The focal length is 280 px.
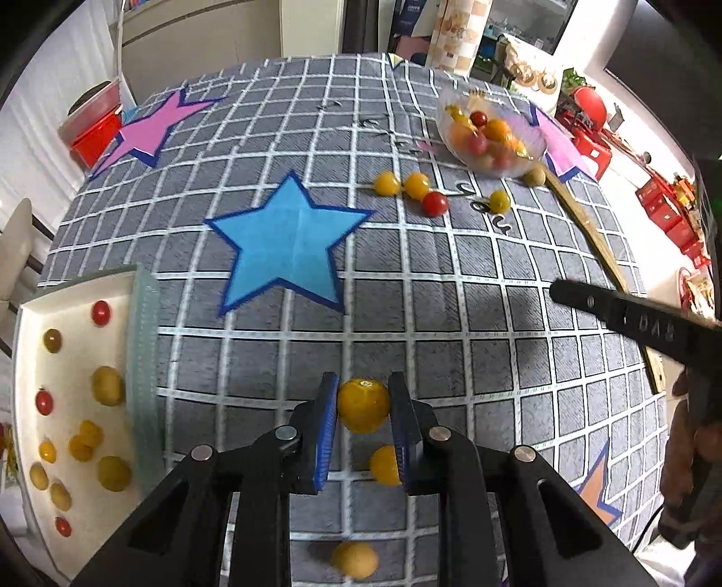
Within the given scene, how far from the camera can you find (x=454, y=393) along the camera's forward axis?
16.4 cm

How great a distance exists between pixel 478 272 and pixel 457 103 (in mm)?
209

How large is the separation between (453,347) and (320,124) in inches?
10.04

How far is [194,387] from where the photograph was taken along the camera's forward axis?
0.150 meters

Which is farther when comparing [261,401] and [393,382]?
[261,401]

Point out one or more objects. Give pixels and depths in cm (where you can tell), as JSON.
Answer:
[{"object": "yellow cherry tomato", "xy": [363, 406], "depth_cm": 10.8}, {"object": "white tray", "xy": [31, 450]}, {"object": "red-lidded box", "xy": [94, 125]}]

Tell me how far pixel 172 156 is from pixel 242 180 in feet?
0.399

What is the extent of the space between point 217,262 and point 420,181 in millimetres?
169

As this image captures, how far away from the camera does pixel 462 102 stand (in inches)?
9.47

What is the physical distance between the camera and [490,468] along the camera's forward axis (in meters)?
0.065

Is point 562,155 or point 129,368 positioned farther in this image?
point 562,155

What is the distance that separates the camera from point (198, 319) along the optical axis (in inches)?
6.53

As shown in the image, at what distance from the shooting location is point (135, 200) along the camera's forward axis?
19.8 centimetres

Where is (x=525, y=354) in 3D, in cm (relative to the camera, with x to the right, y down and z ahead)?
(11.9, 3.4, 17.8)

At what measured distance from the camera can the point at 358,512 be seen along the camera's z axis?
133mm

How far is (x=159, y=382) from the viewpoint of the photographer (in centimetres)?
14.7

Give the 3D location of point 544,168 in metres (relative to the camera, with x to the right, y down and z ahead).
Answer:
(0.223, -0.172, 0.258)

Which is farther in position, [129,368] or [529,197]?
[529,197]
